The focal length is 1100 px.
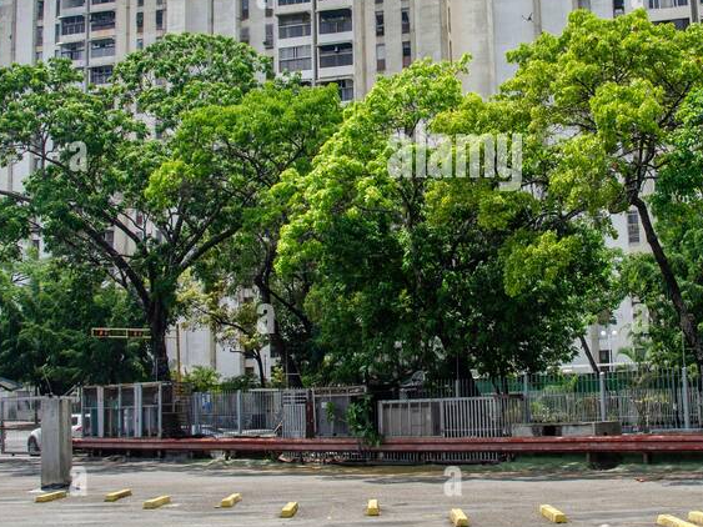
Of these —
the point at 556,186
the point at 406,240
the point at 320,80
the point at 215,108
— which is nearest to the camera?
the point at 556,186

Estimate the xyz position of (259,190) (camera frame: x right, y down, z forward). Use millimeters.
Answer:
(-3068, -2484, 37602)

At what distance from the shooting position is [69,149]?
39777 millimetres

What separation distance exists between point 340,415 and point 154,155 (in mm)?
12129

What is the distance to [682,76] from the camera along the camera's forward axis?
2550cm

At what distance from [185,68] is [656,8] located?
106 feet

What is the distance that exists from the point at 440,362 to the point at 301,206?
20.6 ft

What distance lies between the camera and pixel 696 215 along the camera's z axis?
24.9m

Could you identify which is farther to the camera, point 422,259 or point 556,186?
point 422,259

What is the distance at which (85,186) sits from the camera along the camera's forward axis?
130 ft

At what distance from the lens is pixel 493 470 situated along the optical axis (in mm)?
27515

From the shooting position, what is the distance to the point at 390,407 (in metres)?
32.2

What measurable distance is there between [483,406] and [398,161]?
278 inches

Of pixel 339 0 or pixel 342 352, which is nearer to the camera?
pixel 342 352

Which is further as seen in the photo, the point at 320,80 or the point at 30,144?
the point at 320,80

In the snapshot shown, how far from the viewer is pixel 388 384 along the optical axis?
109 ft

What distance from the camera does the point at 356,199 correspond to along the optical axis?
30618 millimetres

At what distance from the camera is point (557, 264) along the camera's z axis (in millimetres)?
26267

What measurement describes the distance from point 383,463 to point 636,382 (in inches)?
314

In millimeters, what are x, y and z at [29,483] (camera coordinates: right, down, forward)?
(-7745, 5317, 27884)

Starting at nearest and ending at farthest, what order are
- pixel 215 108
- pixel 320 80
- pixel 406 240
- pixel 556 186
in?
pixel 556 186 < pixel 406 240 < pixel 215 108 < pixel 320 80

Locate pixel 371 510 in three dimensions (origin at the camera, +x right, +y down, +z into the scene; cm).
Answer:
(34, 386, 1752)

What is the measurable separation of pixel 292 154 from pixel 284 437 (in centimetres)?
924
